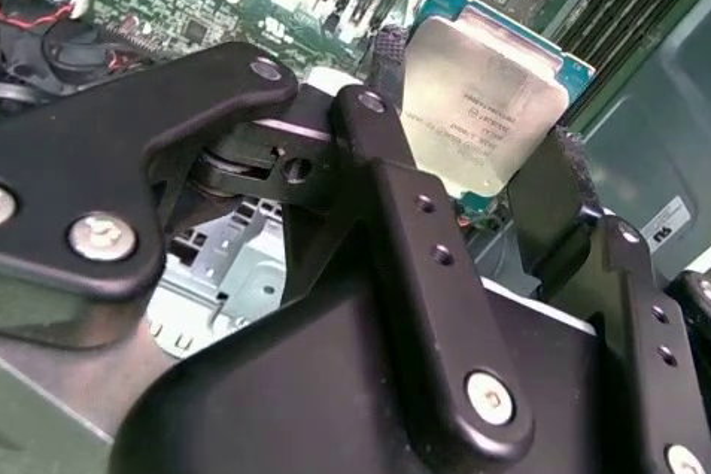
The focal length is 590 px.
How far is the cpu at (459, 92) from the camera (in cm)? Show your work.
Actual size ≈ 4.1 cm
Edge pixels: (404, 59), (541, 141)
Size in pixels = √((541 - 404)² + (141 - 59)²) = 160 px
Depth = focal length × actual size / size in pixels = 590 × 4.1 / 160 = 15.1 cm
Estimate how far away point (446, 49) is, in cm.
13.9
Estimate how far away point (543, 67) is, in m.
0.14
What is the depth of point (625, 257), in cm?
11.1
